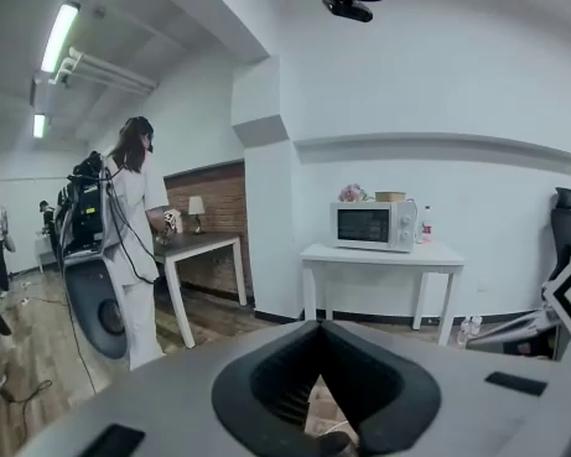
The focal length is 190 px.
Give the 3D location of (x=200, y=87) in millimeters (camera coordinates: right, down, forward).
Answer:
(-993, -1542, 1744)

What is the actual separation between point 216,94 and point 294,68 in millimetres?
864

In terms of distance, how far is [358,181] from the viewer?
51.50 inches

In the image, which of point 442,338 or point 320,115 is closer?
point 442,338

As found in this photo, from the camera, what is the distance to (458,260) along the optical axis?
0.605 metres

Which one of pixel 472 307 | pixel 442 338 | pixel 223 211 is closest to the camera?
pixel 442 338

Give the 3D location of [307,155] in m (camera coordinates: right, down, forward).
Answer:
(0.170, -0.596, 1.453)

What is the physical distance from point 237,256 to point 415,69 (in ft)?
7.164

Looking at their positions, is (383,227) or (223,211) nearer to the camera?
(383,227)

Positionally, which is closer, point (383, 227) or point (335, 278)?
point (383, 227)

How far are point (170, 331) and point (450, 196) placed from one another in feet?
8.311

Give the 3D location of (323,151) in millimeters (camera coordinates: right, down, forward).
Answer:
(291, -611, 1393)

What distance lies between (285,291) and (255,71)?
1753 mm

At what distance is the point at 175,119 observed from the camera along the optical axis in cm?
194.3

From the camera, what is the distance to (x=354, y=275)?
1.400 metres

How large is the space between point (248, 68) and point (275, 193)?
103.8 cm

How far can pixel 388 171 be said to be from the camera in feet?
3.944

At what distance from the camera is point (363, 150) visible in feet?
4.139

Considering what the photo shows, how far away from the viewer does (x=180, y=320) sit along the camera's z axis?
3.996 feet

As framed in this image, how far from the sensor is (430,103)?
0.884 metres

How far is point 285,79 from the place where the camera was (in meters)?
1.185

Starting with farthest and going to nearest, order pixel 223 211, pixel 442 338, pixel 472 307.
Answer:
1. pixel 223 211
2. pixel 472 307
3. pixel 442 338

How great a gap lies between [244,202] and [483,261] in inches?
83.80
